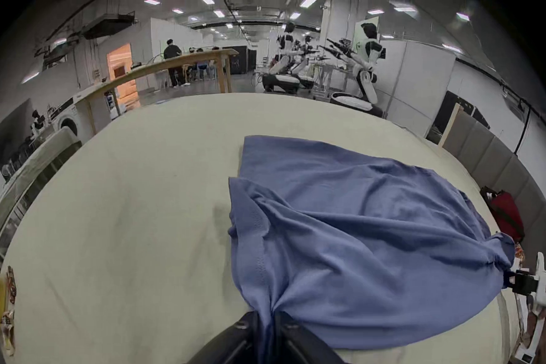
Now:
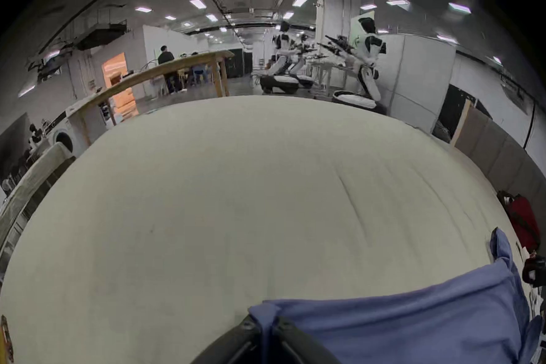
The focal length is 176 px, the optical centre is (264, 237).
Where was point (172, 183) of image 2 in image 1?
[189, 151]
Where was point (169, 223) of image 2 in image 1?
[188, 173]
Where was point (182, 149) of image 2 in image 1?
[195, 131]
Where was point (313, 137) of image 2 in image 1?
[297, 127]
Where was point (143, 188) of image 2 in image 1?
[166, 155]
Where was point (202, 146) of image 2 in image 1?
[211, 130]
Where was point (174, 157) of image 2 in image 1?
[189, 136]
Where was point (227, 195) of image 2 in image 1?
[229, 158]
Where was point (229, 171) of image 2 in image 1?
[231, 145]
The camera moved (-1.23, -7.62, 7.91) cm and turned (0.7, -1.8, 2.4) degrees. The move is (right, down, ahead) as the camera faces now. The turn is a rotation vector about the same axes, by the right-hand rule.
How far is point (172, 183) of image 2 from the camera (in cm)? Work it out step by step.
In image 1: (189, 151)
Lens distortion: too large to triangulate
Depth: about 20.9 cm
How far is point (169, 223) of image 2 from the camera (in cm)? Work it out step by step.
In image 1: (188, 173)
Lens distortion: too large to triangulate
Depth: about 16.9 cm
